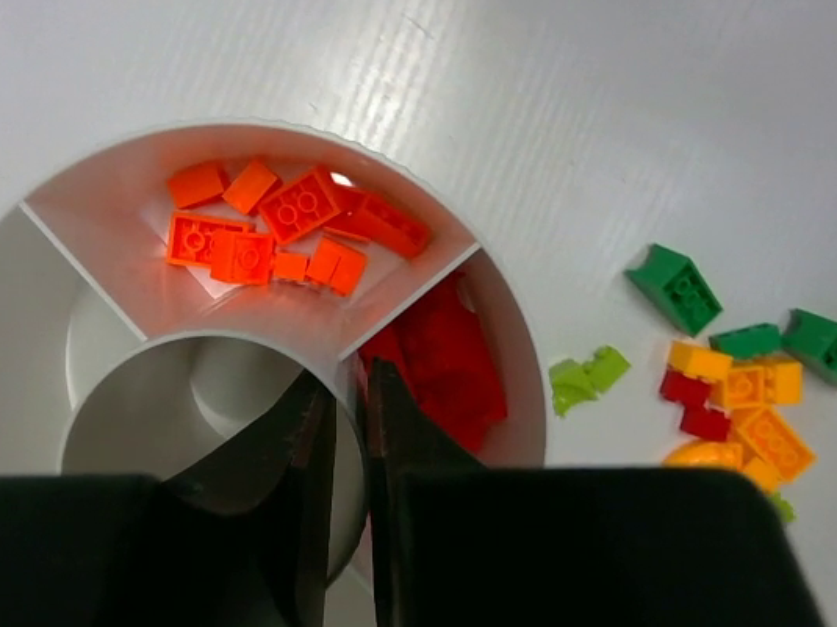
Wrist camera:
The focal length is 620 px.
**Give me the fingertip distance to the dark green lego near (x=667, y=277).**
13.2 cm

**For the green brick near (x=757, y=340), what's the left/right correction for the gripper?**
right by 15.2 cm

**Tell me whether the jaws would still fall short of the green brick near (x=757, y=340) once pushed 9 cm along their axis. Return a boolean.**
false

